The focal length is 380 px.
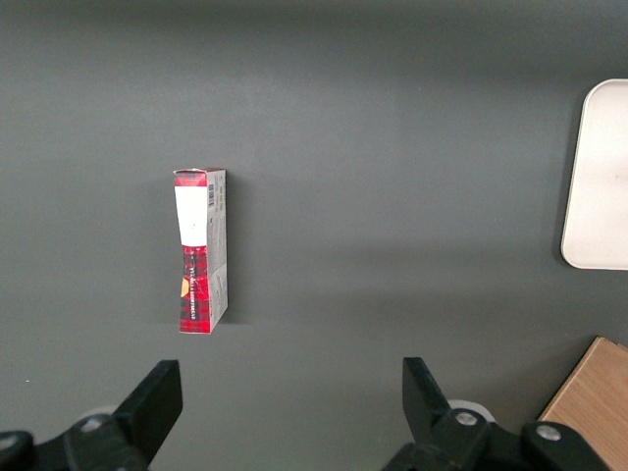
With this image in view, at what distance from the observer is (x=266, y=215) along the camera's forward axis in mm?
545

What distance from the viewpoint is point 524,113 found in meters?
0.52

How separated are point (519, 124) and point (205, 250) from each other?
1.486 ft

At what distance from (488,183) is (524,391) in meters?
0.34

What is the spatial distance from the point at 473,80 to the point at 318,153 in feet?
0.75

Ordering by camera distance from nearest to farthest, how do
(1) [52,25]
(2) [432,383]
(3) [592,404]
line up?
(2) [432,383]
(1) [52,25]
(3) [592,404]

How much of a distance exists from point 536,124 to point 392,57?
0.717 ft

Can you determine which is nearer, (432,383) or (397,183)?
(432,383)

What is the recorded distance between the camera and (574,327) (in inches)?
22.88

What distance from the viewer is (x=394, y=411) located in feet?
2.02

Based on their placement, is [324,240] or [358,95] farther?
[324,240]

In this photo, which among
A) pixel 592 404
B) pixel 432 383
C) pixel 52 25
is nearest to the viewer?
pixel 432 383

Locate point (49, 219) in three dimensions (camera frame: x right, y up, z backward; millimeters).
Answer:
(-383, 31, -542)

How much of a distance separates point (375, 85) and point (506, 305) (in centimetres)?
37.6

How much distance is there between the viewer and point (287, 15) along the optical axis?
0.49 meters

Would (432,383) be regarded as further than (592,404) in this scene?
No

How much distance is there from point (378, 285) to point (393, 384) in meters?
0.17

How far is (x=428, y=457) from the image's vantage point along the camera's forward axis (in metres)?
0.08

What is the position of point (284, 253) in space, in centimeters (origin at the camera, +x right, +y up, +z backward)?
(-4.8, -1.9, -55.7)

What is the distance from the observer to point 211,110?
20.28 inches

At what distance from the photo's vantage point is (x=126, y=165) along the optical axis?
1.731 feet

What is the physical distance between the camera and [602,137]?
522 millimetres

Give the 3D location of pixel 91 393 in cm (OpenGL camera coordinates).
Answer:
(-35.7, -24.3, -60.0)
